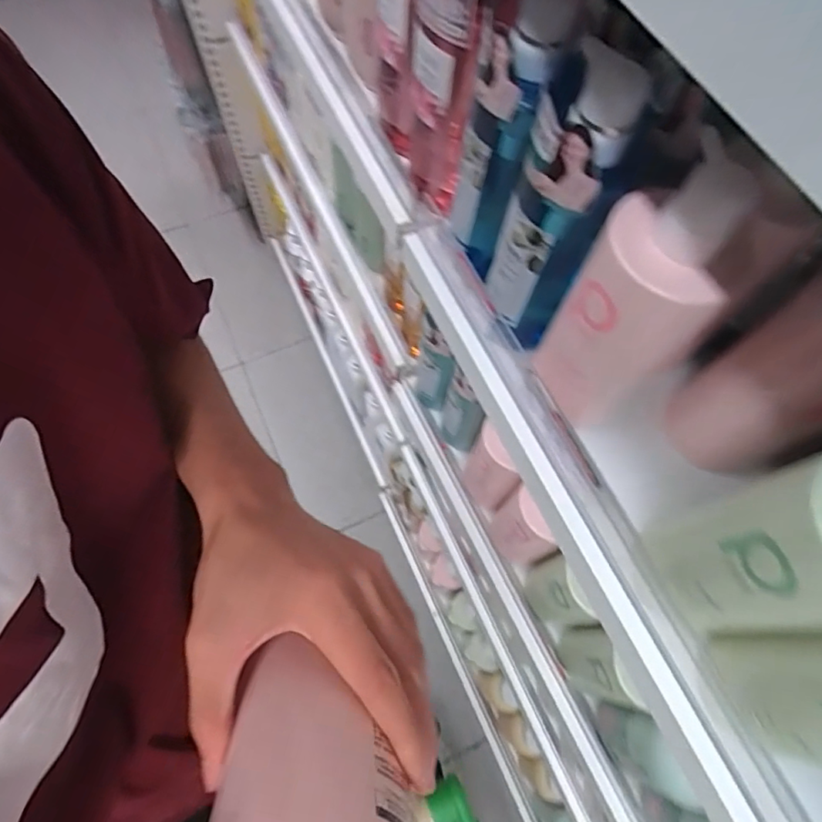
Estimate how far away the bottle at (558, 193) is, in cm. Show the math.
Opposite edges: (613, 49), (520, 347)
True size ≈ 21.8 cm
Size in the image = √((613 - 520)² + (347 - 49)²) = 312 px
Focal length ≈ 520 px
Distance = focal length × true size / size in the image = 520 × 21.8 / 312 = 36.3 cm
